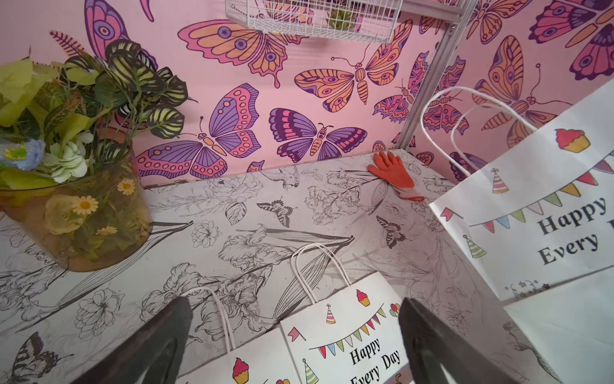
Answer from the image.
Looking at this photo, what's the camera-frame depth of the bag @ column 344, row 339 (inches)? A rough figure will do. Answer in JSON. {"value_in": 12}
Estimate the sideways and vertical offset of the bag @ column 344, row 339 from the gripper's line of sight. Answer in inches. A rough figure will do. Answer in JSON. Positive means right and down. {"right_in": 3, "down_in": 9}
